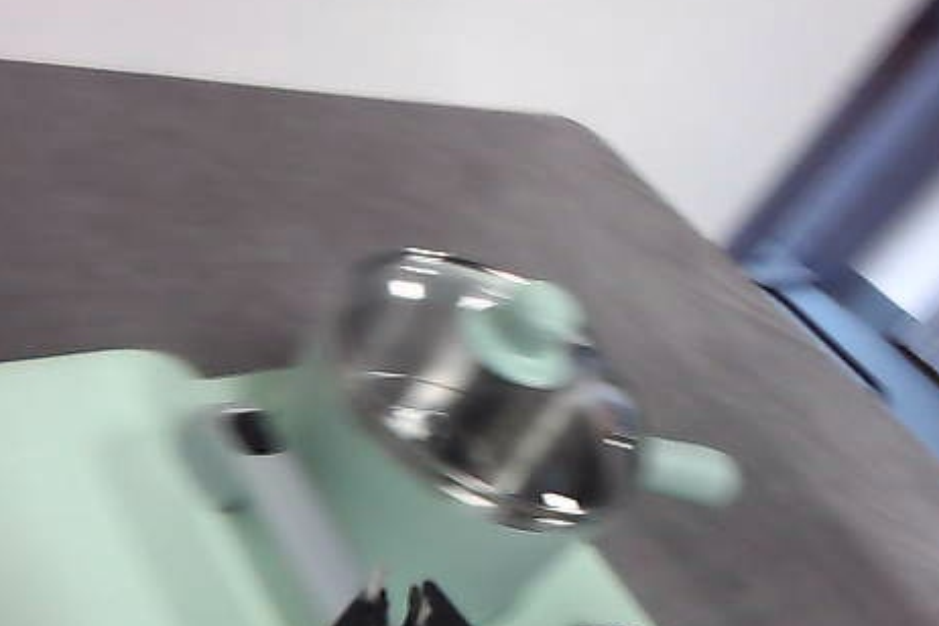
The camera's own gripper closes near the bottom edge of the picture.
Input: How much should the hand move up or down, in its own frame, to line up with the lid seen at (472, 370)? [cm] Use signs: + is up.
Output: -5.7
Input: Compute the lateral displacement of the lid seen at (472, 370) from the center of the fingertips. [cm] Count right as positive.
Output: 3.0
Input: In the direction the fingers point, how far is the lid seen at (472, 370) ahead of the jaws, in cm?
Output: 26.5
